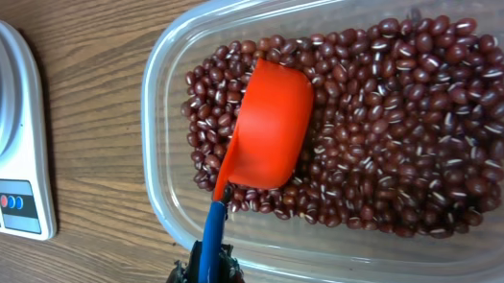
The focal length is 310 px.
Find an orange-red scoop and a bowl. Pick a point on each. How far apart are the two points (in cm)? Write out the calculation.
Orange-red scoop: pixel (258, 164), depth ≈ 14.3 cm
Bowl: pixel (465, 267), depth ≈ 15.7 cm
Difference in the image plane ≈ 11.9 cm
Depth difference = 15.7 - 14.3 = 1.4 cm
Distance = √(difference in the image plane² + depth difference²) = √(11.9² + 1.4²) = 12.0 cm
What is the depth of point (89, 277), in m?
0.298
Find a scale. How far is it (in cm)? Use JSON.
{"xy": [2, 174], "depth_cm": 31.3}
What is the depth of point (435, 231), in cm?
12.4
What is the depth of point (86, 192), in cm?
28.9
